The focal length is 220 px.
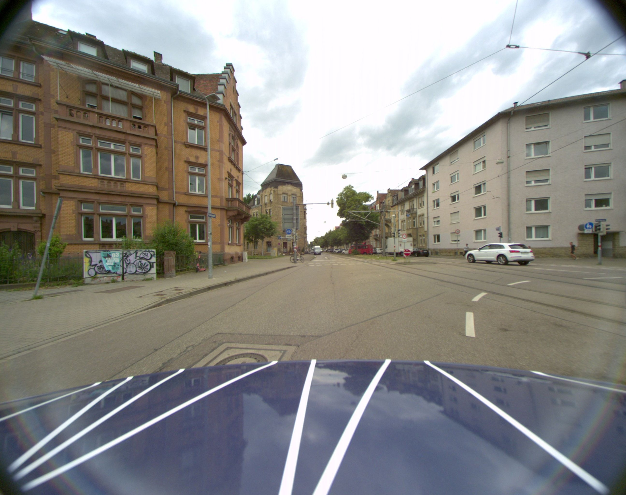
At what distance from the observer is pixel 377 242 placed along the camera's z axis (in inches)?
2608

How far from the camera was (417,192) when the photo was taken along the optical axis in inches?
1636

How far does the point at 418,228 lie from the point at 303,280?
122ft

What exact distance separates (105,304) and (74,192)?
32.5ft

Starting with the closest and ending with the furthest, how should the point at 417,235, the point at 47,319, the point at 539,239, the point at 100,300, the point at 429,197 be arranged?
the point at 47,319 < the point at 100,300 < the point at 539,239 < the point at 429,197 < the point at 417,235

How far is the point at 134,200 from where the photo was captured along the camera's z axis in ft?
43.6

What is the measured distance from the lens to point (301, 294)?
7938 millimetres

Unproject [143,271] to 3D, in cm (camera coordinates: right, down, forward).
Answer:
(-762, 95, 981)

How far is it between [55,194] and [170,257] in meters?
8.43

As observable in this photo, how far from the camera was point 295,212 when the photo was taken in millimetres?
21913

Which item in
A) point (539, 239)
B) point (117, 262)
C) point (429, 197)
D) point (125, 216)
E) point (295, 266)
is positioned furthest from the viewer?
point (429, 197)

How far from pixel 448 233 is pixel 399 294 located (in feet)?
102

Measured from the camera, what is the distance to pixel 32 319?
17.1ft

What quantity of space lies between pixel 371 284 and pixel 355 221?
28174 millimetres

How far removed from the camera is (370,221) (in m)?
39.6

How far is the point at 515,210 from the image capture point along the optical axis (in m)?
23.6

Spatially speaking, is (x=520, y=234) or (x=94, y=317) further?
(x=520, y=234)

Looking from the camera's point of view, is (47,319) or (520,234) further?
(520,234)

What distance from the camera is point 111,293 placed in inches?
312

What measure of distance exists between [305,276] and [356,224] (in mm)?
25867

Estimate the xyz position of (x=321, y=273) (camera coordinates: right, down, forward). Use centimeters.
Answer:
(46, 153, 1410)

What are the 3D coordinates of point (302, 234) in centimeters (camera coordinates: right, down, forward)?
(-284, -366, 5189)

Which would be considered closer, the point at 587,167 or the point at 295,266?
the point at 295,266
